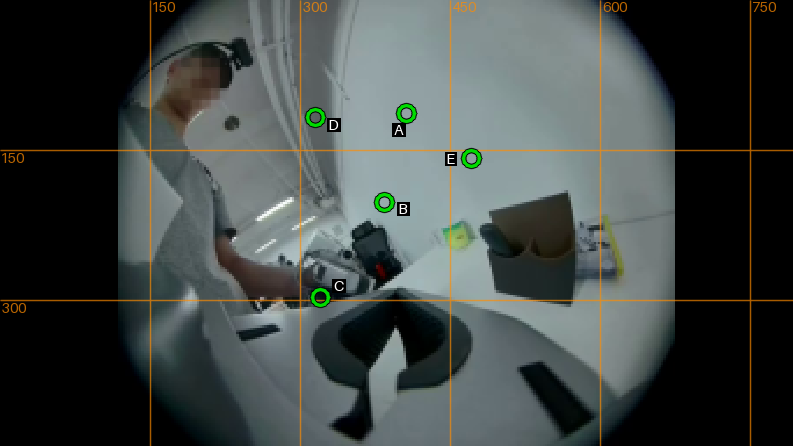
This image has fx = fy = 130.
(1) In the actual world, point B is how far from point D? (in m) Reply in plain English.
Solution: I get 2.100 meters.
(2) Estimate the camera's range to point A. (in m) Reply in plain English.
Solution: I'd estimate 0.481 meters.
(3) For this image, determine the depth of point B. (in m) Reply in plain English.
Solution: 1.200 meters from the camera.
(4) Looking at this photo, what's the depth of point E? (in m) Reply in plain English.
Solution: 0.376 meters.
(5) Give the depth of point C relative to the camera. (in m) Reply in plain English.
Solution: Looks like 0.177 meters.
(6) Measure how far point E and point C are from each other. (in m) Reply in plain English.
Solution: Straight line: 0.533 meters.
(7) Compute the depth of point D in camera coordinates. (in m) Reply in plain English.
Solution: It's roughly 1.658 meters from the lens.
